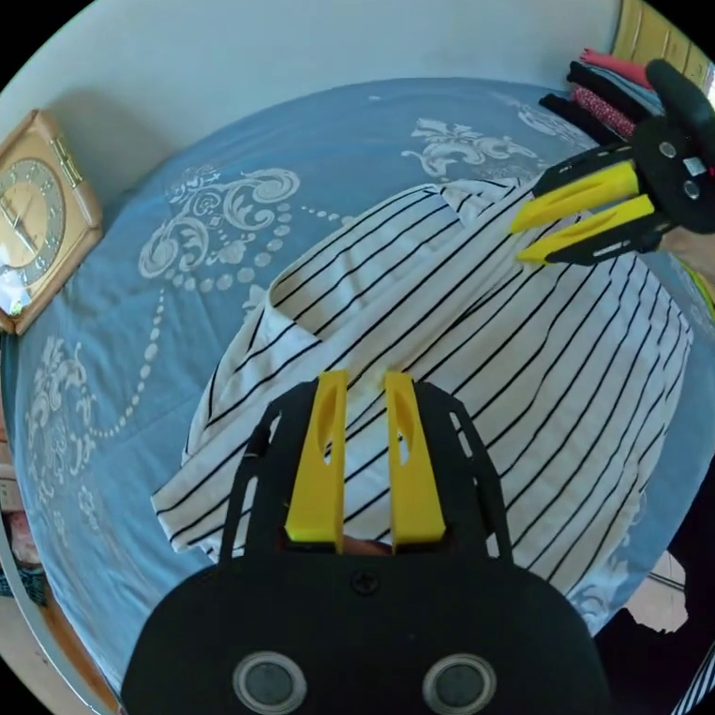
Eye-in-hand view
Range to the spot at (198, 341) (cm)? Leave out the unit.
29.7
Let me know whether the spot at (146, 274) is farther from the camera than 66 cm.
no
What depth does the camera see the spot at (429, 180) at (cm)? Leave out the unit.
35.5
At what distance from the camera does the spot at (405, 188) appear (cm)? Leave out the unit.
35.1
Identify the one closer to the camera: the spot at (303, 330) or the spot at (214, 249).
spot at (303, 330)
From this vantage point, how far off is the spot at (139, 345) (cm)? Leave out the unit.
30.3
